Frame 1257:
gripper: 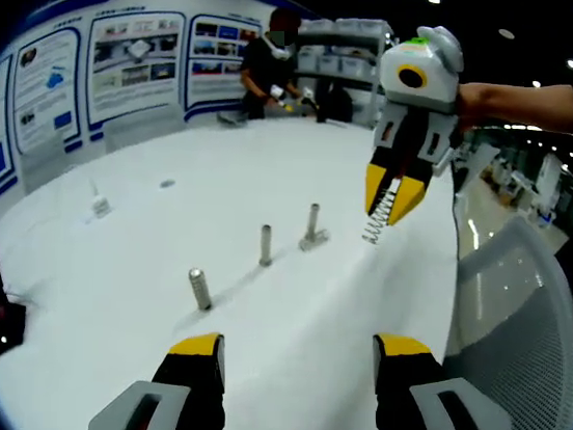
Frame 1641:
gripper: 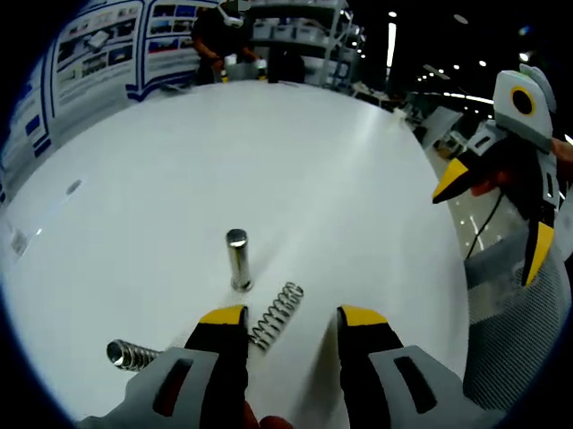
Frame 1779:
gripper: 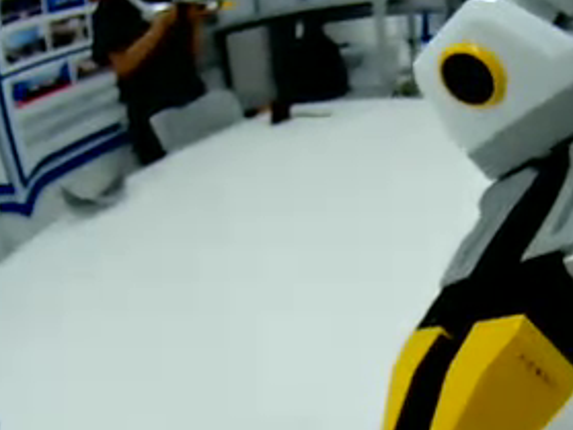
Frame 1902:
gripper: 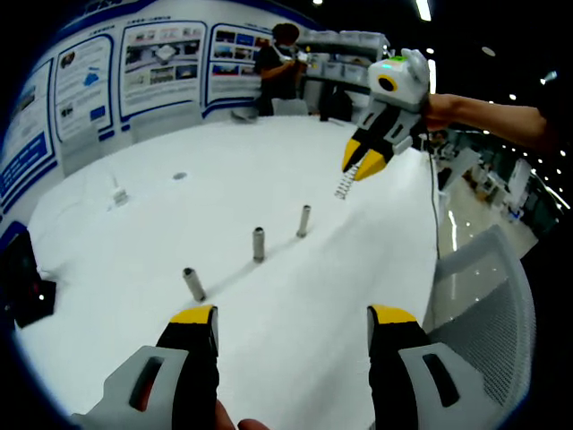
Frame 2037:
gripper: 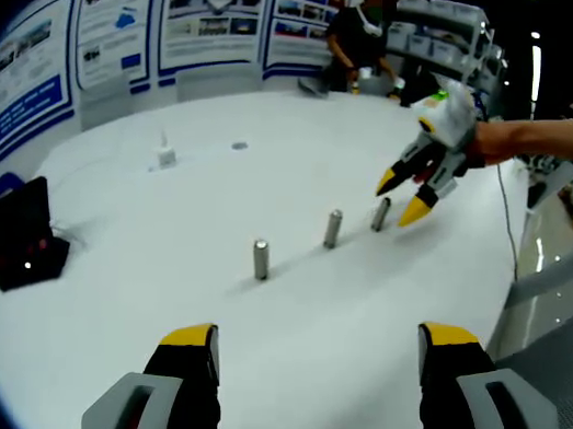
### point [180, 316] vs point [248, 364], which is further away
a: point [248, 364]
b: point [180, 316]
b

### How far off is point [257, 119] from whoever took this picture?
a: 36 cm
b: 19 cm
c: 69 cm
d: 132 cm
c

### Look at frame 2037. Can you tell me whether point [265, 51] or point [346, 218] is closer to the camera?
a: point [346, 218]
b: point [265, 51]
a

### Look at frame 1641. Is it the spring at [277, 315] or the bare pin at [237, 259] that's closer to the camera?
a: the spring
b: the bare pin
b

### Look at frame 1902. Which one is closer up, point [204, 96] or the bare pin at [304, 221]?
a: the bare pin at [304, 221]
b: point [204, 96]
a

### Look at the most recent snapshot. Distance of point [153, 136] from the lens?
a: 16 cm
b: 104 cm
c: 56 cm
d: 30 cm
c

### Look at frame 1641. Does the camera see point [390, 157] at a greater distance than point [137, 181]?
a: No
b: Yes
b

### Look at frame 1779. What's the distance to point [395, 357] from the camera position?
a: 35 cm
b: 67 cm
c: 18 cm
a

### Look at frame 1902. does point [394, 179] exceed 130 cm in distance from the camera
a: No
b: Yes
a

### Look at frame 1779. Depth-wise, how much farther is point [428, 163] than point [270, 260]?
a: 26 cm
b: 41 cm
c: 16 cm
a

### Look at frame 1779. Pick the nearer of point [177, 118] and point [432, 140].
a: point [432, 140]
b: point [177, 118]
a

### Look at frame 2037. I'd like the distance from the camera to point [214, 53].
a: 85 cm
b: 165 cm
b

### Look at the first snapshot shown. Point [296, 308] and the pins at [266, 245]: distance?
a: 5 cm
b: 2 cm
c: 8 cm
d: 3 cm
c

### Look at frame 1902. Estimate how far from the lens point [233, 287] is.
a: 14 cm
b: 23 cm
b

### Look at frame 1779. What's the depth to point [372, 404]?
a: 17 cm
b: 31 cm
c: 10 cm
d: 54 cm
b

